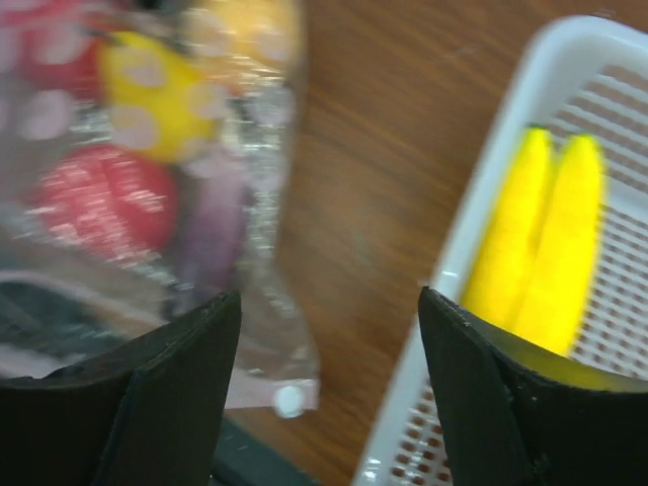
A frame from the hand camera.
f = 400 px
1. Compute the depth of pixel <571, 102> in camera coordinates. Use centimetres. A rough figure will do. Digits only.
27
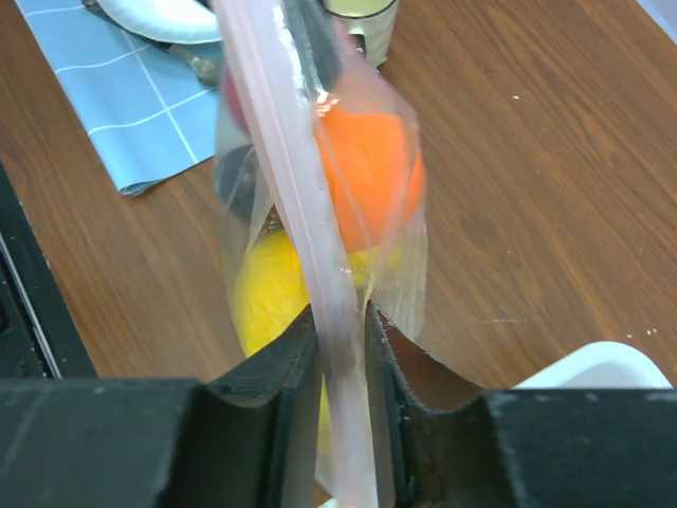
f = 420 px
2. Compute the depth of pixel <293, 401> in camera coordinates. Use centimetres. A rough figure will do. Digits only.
7
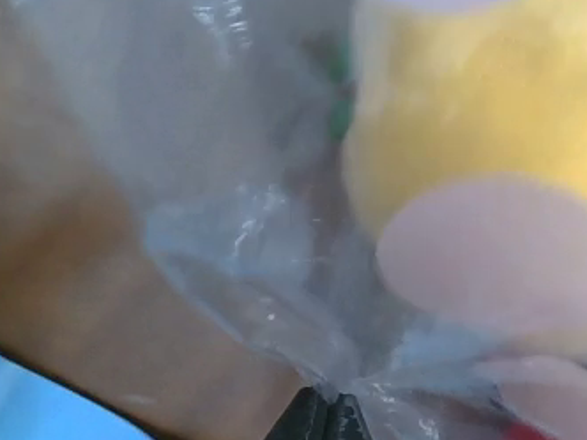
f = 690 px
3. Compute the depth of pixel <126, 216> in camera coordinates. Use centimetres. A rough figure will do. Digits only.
16
